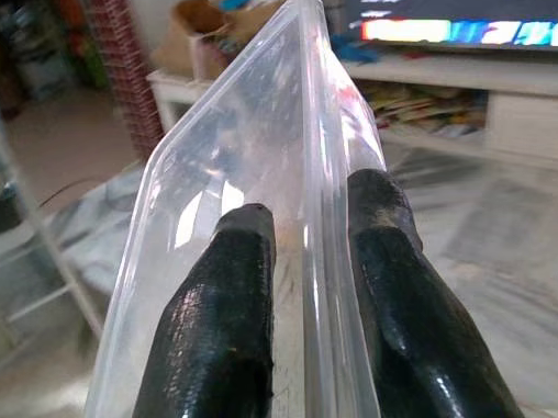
Query: Does the camera see the spot at pixel (355,331) from a shorter distance than the spot at pixel (281,92)? (yes/no)
Result: Yes
Query: How far is the spot at pixel (241,282) away from the spot at pixel (281,92) in cm? A rough figure will do.
Result: 11 centimetres
Query: By how much does the camera's distance to the spot at pixel (157,177) exceed its distance to the spot at pixel (248,70) in cm? A rough figure will do.
Result: 3 centimetres
Query: Please compute the straight-line distance between the spot at pixel (248,70) and the spot at pixel (544,336). I need it in cm. A rough figure will do.
Result: 100 centimetres
